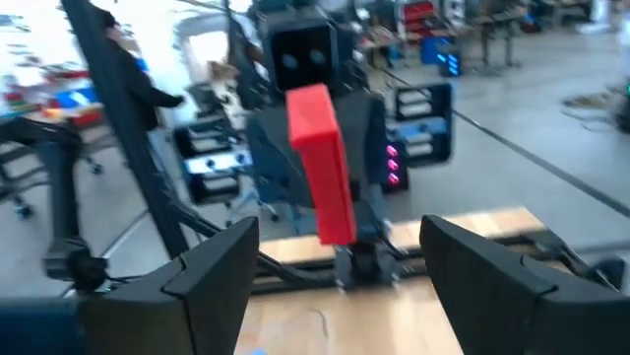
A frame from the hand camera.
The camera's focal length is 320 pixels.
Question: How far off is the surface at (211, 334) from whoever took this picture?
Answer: I'd say 2.7 in.

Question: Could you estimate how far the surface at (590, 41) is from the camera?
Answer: That's 210.5 in.

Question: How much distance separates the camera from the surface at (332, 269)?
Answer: The camera is 26.3 in from the surface at (332, 269).

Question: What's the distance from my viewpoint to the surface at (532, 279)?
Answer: Its depth is about 2.5 in.

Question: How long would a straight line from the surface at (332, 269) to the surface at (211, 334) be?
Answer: Approximately 24.6 in.

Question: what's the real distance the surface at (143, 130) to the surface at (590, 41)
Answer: Looks like 284.5 in.

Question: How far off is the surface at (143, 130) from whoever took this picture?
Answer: Estimated at 22.8 in.

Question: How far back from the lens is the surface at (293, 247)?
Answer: Roughly 31.2 in from the viewpoint.

